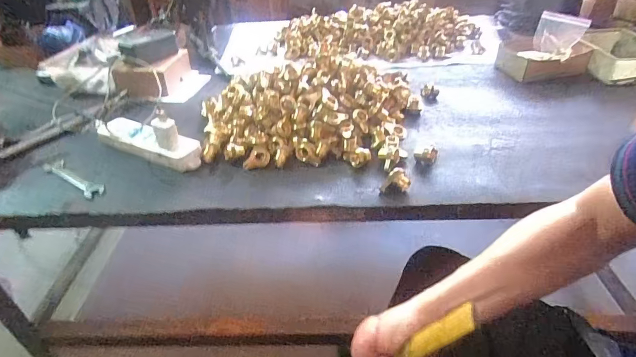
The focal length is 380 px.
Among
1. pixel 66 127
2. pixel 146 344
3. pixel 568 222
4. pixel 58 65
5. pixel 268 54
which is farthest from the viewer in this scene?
pixel 268 54

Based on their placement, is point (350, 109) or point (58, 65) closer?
point (350, 109)

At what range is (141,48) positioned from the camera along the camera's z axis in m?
0.86

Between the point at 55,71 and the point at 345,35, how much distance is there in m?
0.72

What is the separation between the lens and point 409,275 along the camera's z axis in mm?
708

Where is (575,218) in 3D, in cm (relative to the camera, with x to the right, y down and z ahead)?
(25.2, 3.9, 37.6)

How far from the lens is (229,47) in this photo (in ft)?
3.46

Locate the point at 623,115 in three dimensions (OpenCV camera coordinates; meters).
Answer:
(0.576, -0.118, 0.724)

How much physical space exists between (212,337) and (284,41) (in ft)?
2.67

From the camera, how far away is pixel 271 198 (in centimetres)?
56.0

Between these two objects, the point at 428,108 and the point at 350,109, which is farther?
the point at 428,108

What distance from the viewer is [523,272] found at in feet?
1.29

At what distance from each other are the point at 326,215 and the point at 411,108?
317mm

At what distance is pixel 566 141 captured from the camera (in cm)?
66.5

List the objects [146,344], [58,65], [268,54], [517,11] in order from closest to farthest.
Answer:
[58,65], [146,344], [268,54], [517,11]

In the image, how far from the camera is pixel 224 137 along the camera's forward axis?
659 mm

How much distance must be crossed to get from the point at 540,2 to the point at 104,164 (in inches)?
50.34

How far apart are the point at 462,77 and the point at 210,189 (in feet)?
2.19

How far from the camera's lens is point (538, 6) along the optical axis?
3.913 feet

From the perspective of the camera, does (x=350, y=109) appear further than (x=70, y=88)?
No

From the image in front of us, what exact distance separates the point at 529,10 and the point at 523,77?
495mm

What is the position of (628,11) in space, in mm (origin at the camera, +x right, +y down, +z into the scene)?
(829, -446, 1026)

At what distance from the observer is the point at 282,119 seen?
2.163 feet
